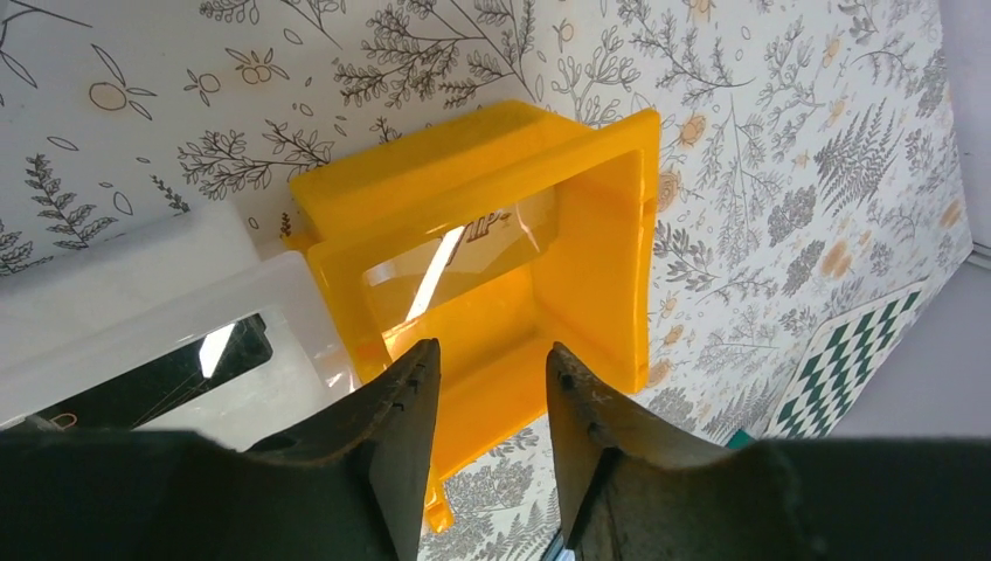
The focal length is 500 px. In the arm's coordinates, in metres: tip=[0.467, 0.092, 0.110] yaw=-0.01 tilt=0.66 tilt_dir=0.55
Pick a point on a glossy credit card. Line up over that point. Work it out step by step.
Glossy credit card: at (473, 246)
Where the gripper would land: (408, 269)
Error right in the picture ≈ 0.028 m
Error up in the picture ≈ 0.002 m
Picture right, in the arm's axes = (cos(yaw), sin(yaw)) = (cos(-0.01), sin(-0.01)) = (1.000, -0.010)
Picture up, in the arm's axes = (-sin(yaw), cos(yaw)) = (0.010, 1.000)
Move = error right * picture right + error up * picture up = 0.028 * (1.000, -0.010) + 0.002 * (0.010, 1.000) = (0.028, 0.002) m
Goal = tip + move = (0.467, 0.092) + (0.028, 0.002) = (0.495, 0.094) m
Distance to move = sqrt(0.028^2 + 0.002^2) = 0.028 m
Lined up already (within 0.02 m)? 0.028 >= 0.02, so no
